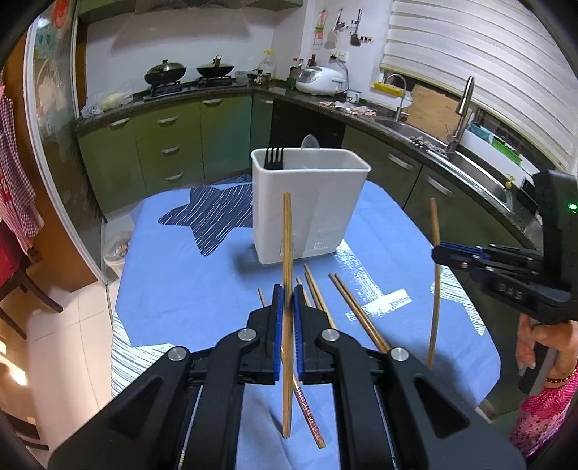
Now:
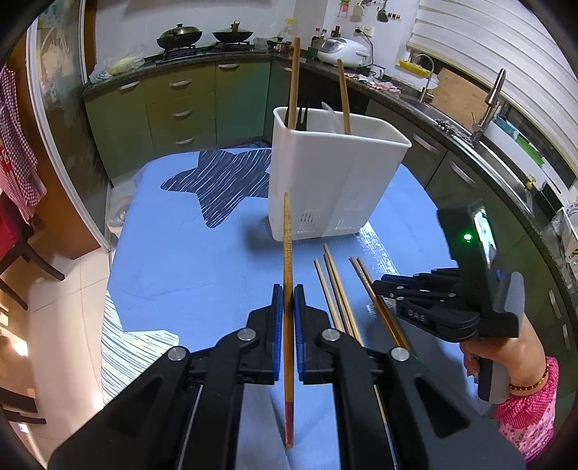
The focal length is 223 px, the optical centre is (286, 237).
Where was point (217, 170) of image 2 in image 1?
[207, 205]
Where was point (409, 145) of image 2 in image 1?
[369, 169]
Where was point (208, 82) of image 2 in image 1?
[194, 118]
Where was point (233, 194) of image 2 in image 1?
[223, 226]
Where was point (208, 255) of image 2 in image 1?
[204, 279]
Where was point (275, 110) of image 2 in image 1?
[253, 153]
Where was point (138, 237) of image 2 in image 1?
[141, 266]
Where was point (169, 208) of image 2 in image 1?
[167, 240]
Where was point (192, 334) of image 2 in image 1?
[193, 346]
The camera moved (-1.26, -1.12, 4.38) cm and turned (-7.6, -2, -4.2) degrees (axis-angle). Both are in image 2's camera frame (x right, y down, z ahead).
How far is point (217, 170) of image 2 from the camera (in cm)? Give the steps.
Same point in image 1: (207, 205)
Lens distortion: small
Corrected for the turn = (207, 205) rotated by (7.6, 2, 4.2) degrees = (217, 169)
Shift in y = 169 - 170 = -1 px, too small to triangulate
Depth ≈ 36.9 cm
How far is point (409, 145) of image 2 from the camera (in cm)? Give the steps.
Same point in image 1: (369, 169)
Lens distortion: too large to triangulate
Depth ≈ 19.6 cm
